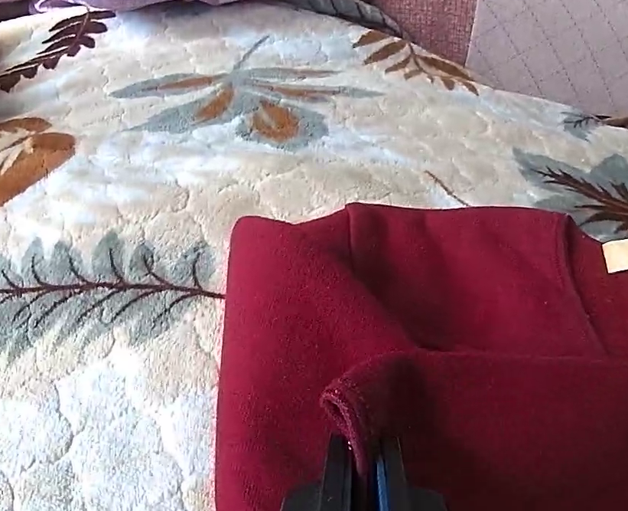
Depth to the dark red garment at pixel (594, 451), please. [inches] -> 5.1 inches.
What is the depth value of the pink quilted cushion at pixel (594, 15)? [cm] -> 35.6 centimeters.
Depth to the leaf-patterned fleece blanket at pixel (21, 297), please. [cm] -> 17.8 centimeters.
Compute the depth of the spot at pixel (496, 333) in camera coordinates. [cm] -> 17.9 centimeters.
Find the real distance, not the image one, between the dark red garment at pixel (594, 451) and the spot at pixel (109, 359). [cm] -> 17.9 centimeters.
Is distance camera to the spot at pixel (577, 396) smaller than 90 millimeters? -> Nope.
